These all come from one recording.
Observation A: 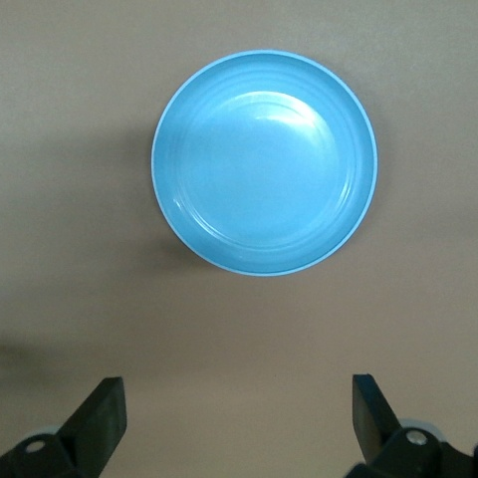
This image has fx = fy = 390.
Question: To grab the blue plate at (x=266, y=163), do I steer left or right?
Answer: Right.

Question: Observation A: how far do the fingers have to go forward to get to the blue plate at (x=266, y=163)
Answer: 20.3 cm.

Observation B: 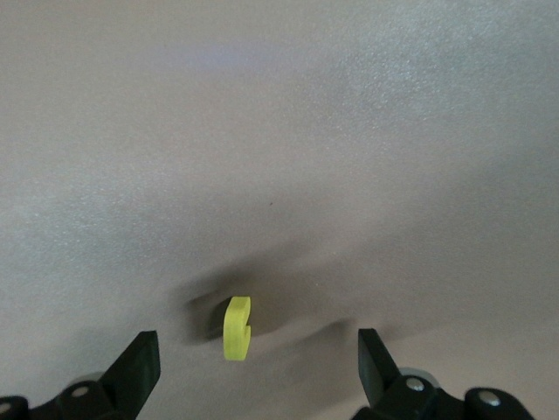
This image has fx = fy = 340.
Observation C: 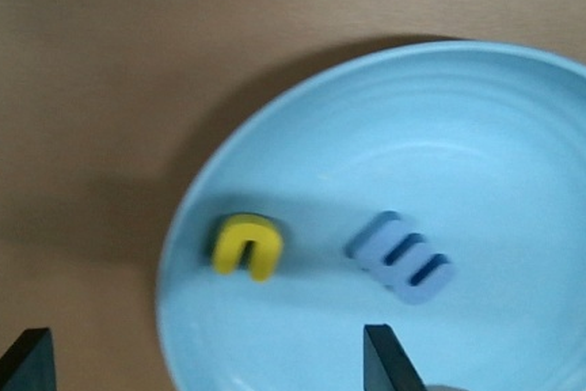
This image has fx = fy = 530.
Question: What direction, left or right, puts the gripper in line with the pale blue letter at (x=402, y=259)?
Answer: Right.

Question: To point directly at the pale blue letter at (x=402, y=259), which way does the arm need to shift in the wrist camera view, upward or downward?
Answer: Up.

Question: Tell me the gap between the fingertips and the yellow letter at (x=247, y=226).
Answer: 4.4 cm.

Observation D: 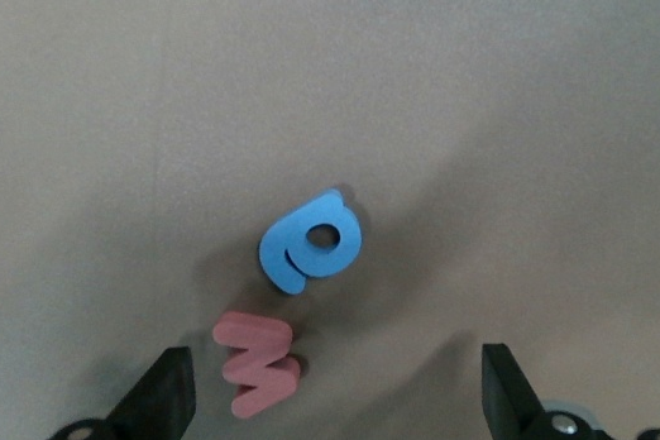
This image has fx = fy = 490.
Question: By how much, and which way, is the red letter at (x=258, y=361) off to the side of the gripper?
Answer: Left: 2.6 cm.

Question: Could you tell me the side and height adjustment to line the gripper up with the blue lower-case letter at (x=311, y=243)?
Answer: Left: 0.8 cm, up: 3.8 cm.

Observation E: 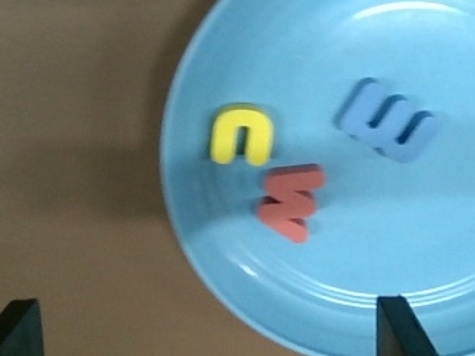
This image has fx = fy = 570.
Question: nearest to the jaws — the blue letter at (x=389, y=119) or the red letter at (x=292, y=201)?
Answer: The red letter.

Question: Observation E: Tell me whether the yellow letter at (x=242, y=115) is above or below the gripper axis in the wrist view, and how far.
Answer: Up: 4.6 cm.

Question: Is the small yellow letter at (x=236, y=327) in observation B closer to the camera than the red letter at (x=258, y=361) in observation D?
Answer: Yes.

